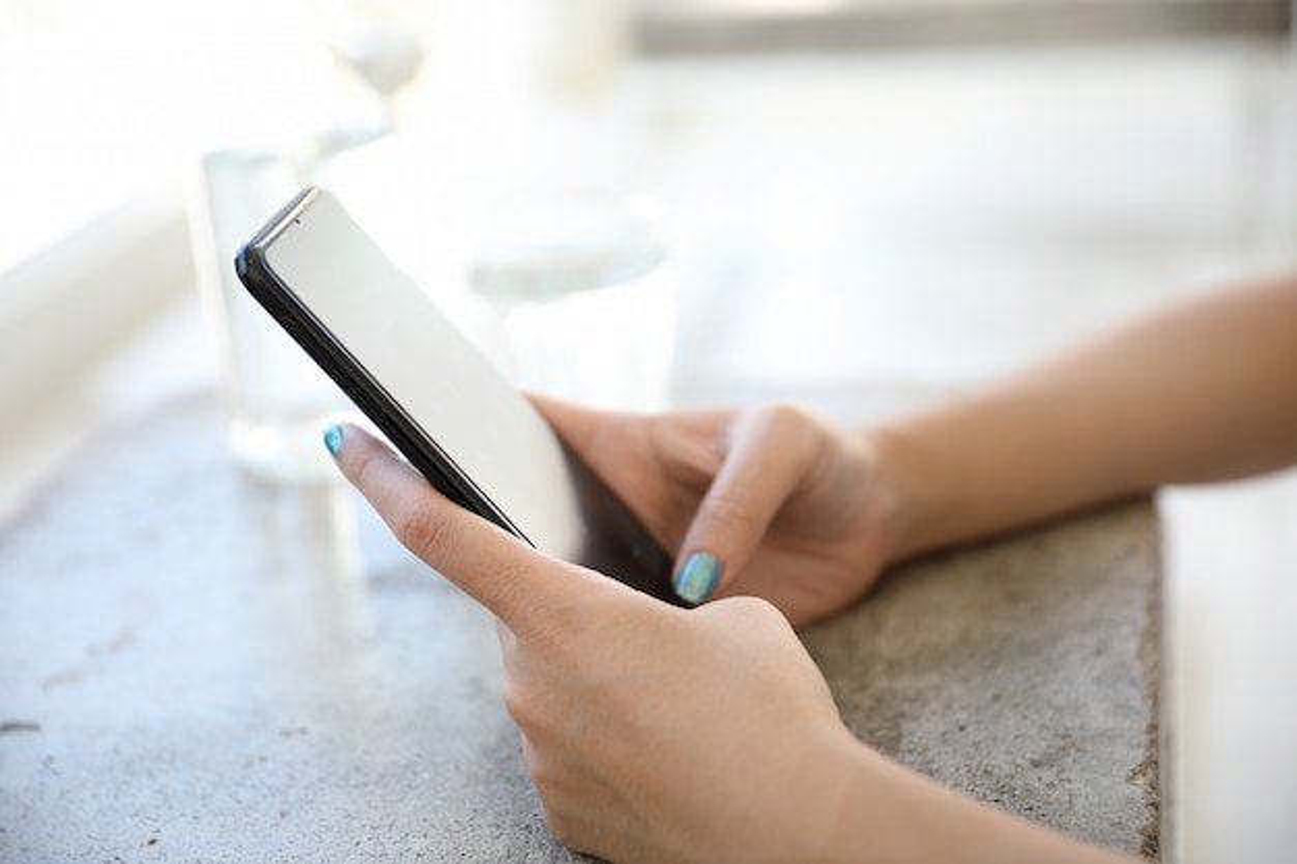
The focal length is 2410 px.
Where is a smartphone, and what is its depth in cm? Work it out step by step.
Pixel: (438, 394)
Opposite edges: (264, 228), (682, 601)
Span in pixels = √((682 - 264)² + (601 - 228)²) = 560 px
Real span ≈ 13.5 cm
Distance = focal length · real span / span in pixels = 2410 · 13.5 / 560 = 58.1 cm
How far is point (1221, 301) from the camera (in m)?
0.71
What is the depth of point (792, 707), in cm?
52.6
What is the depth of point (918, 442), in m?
0.68
